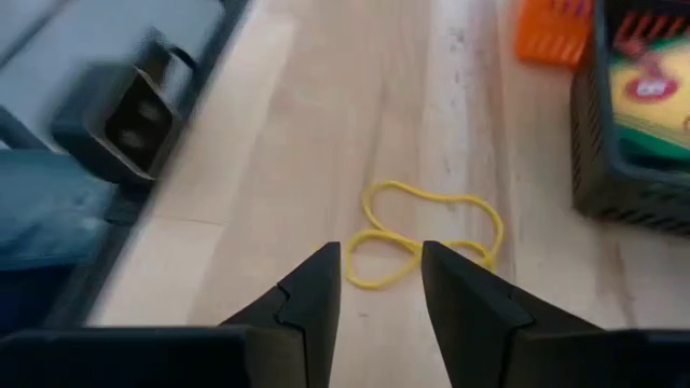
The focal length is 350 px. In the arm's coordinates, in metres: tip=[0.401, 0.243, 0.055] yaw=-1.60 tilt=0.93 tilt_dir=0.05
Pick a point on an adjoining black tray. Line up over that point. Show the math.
Adjoining black tray: pixel (626, 193)
Where the gripper would land: (382, 300)
Offset right in the picture: about 0.097 m
Offset up in the picture: about 0.031 m
Picture right, in the arm's axes = (cos(yaw), sin(yaw)) = (cos(-1.60), sin(-1.60)) = (-0.029, -1.000)
Picture up, in the arm's axes = (-sin(yaw), cos(yaw)) = (1.000, -0.029)
Move = offset right * picture right + offset up * picture up = 0.097 * (-0.029, -1.000) + 0.031 * (1.000, -0.029) = (0.028, -0.098) m
Target = tip + move = (0.401, 0.243) + (0.028, -0.098) = (0.429, 0.145) m
Length of the move = sqrt(0.028^2 + (-0.098)^2) = 0.102 m
Lined up before the move (within 0.02 m)? 0.102 >= 0.02, so no
